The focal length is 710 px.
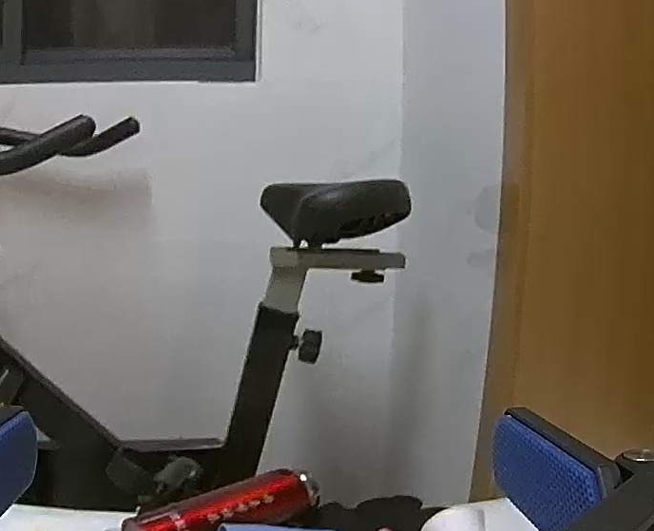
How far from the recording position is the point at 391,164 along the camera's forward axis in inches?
50.96

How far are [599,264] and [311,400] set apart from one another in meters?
0.736

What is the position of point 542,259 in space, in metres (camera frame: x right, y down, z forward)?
(0.228, -0.005, 0.732)

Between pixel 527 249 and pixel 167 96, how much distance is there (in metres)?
0.744

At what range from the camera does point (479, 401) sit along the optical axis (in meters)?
0.866

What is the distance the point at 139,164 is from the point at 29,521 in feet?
2.392

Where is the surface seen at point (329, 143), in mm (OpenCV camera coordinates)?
(5, -218, 1269)

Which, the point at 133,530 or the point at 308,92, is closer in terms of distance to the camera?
the point at 133,530

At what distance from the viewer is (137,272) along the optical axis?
1.254 metres

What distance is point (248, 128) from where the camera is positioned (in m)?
1.242

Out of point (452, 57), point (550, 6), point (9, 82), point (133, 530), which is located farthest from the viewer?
point (9, 82)

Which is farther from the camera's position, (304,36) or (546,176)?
(304,36)

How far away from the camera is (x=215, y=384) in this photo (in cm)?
130.5

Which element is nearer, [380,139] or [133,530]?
[133,530]

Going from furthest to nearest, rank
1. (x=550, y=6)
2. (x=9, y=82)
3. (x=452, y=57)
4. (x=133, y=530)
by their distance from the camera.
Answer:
(x=9, y=82) > (x=452, y=57) > (x=550, y=6) > (x=133, y=530)

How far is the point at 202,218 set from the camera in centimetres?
125.6

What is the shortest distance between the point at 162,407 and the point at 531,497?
1.242 m

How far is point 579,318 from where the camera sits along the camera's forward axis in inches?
29.57

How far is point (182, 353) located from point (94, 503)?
340 millimetres

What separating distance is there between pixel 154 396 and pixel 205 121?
516 mm

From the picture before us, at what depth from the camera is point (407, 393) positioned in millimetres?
1229

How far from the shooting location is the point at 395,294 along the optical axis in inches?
52.79

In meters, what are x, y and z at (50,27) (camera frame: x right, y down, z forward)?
(-0.529, -0.461, 1.252)
